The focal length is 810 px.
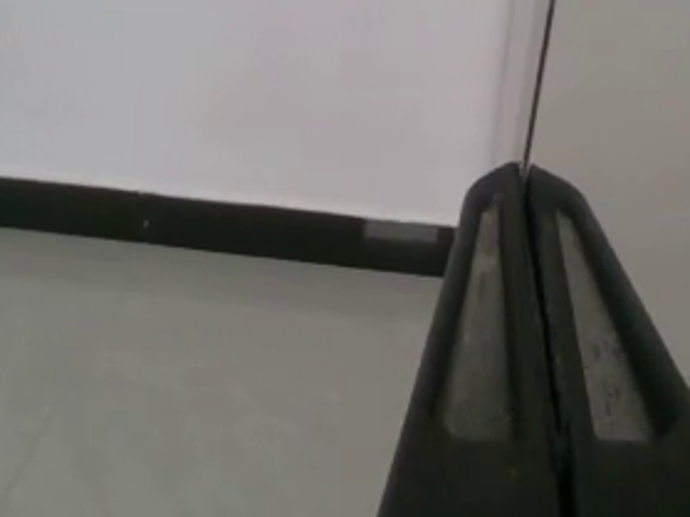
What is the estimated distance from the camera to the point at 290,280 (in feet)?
2.78

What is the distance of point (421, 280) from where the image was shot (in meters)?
0.84

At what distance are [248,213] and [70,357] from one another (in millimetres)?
218

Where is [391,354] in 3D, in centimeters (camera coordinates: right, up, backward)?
(4.7, -9.3, -78.2)

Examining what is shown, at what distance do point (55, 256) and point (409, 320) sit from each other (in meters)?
0.38

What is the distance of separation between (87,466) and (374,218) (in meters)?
0.35

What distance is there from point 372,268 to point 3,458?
1.239 ft

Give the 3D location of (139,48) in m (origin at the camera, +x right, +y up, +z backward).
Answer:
(-0.192, 0.200, -0.784)

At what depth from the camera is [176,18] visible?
76.1cm

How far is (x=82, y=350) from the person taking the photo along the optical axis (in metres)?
0.80

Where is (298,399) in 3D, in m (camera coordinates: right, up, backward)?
(-0.041, -0.129, -0.754)

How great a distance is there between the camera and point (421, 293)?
2.719ft

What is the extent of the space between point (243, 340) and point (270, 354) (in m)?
0.03

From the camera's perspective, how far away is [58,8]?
0.78m

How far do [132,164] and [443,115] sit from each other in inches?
12.93

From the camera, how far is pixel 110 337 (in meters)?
0.81

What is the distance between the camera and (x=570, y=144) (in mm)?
494

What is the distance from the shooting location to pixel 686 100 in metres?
0.46
